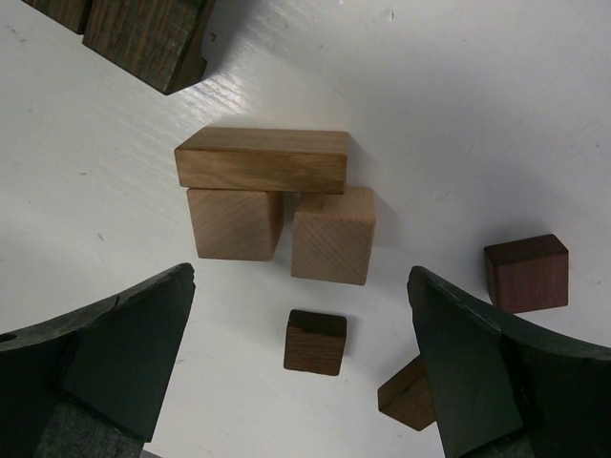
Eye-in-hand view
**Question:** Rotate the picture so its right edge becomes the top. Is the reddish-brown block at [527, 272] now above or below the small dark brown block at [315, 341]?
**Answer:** above

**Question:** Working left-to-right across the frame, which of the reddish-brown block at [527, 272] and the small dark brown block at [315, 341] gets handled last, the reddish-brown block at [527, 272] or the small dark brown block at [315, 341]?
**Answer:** the reddish-brown block

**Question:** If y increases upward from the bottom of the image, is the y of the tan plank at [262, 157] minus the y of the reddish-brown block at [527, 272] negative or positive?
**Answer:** positive

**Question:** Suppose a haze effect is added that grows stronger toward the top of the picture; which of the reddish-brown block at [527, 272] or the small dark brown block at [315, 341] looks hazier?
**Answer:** the reddish-brown block

